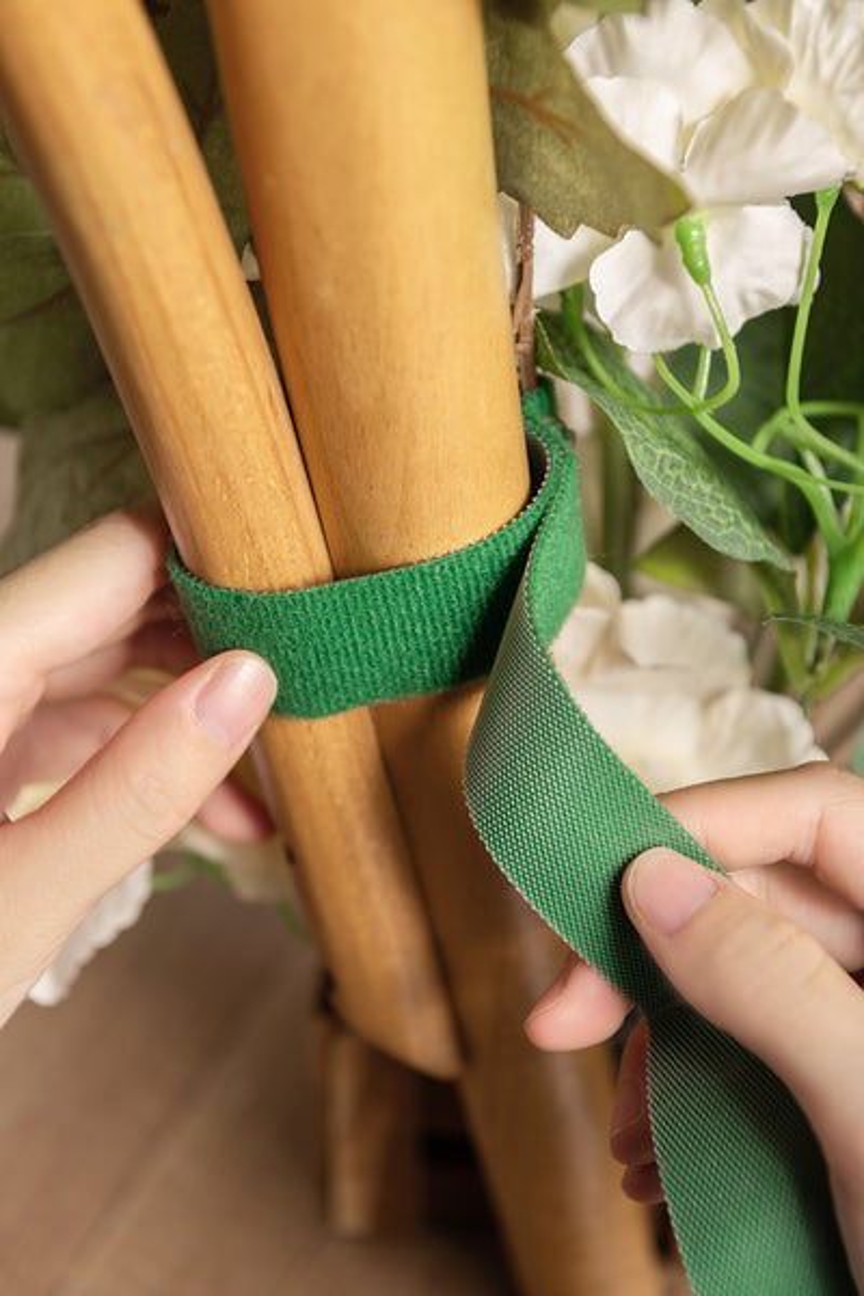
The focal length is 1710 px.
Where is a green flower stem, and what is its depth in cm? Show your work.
Location: (806, 299)
Edges: (793, 415), (830, 189)
Size in pixels = √((830 − 793)² + (415 − 189)²) = 229 px
Physical size ≈ 4.1 cm
Distance from the camera = focal length × physical size ÷ size in pixels = 1710 × 4.1 ÷ 229 = 30.6 cm
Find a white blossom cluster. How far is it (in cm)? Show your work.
Location: (675, 687)
Edges: (569, 616), (791, 765)
Size in pixels = √((791 − 569)² + (765 − 616)²) = 267 px
Physical size ≈ 5.8 cm
Distance from the camera = focal length × physical size ÷ size in pixels = 1710 × 5.8 ÷ 267 = 37.1 cm
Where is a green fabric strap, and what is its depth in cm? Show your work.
Location: (376, 623)
Edges: (204, 653), (515, 588)
Size in pixels = √((515 − 204)² + (653 − 588)²) = 318 px
Physical size ≈ 5.8 cm
Distance from the camera = focal length × physical size ÷ size in pixels = 1710 × 5.8 ÷ 318 = 31.2 cm
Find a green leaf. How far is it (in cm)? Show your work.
Location: (662, 448)
Edges: (538, 316), (778, 567)
Size in pixels = √((778 − 538)² + (567 − 316)²) = 347 px
Physical size ≈ 6.6 cm
Distance from the camera = focal length × physical size ÷ size in pixels = 1710 × 6.6 ÷ 347 = 32.5 cm
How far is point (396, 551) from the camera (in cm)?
30.9
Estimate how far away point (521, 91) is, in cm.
28.5
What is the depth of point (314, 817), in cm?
34.9
